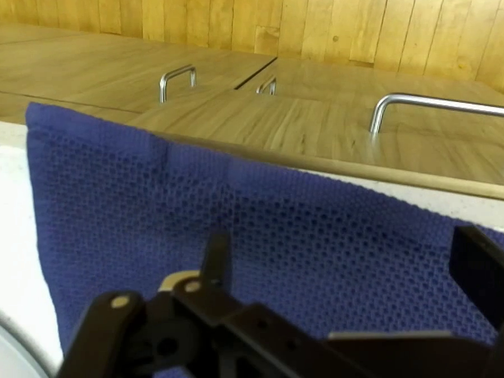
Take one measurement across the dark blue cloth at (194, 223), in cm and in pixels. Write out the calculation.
Physical size ≈ 22.8 cm
Endpoints: (37, 226), (459, 220)
Size in the image = √((459 − 37)² + (226 − 220)²) = 422 px
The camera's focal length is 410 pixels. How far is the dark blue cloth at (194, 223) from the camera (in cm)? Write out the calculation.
Depth = focal length × physical size ÷ size in the image = 410 × 22.8 ÷ 422 = 22.2 cm
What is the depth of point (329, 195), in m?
0.202
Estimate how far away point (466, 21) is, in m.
0.902
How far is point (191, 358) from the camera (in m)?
0.108
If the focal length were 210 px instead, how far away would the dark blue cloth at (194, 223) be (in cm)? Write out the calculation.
Depth = focal length × physical size ÷ size in the image = 210 × 22.8 ÷ 422 = 11.3 cm
